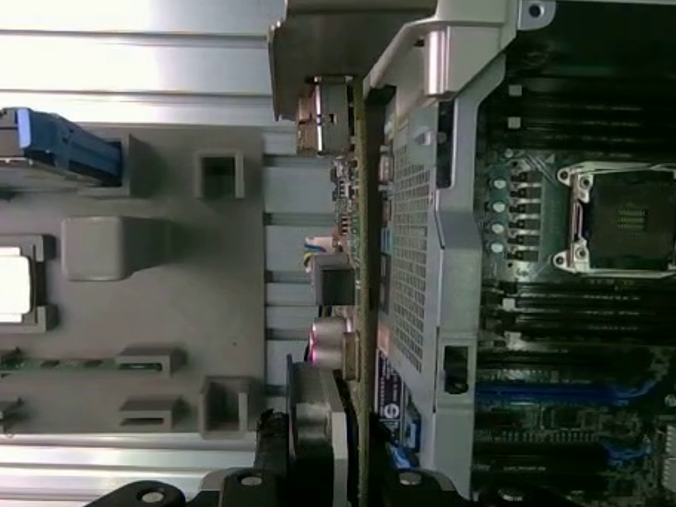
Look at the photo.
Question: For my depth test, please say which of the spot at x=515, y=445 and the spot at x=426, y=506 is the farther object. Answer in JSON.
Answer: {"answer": "spot at x=515, y=445"}

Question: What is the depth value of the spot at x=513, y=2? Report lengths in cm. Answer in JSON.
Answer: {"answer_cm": 23.6}

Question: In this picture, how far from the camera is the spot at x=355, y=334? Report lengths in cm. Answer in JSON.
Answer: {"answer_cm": 13.7}

